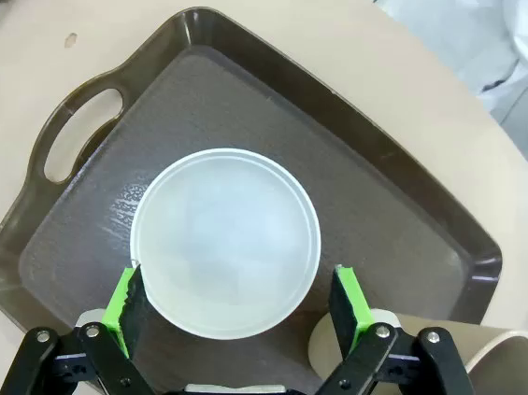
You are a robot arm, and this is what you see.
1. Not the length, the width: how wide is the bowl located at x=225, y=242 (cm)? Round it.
About 11 cm.
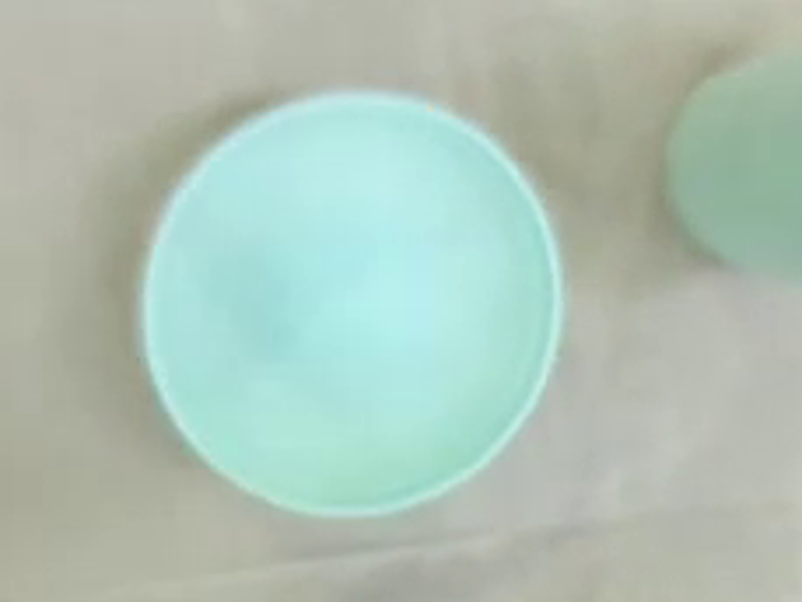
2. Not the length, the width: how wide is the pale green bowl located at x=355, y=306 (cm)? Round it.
About 12 cm.
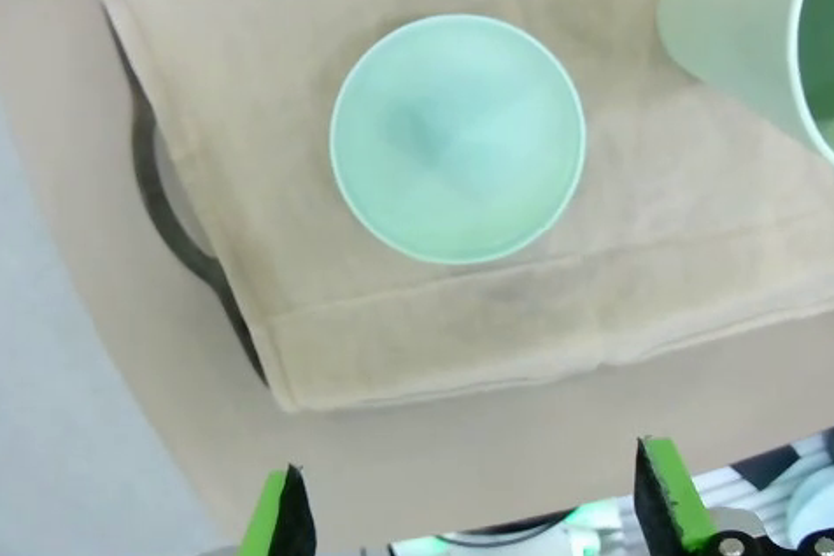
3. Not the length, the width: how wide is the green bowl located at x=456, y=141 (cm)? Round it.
About 12 cm.
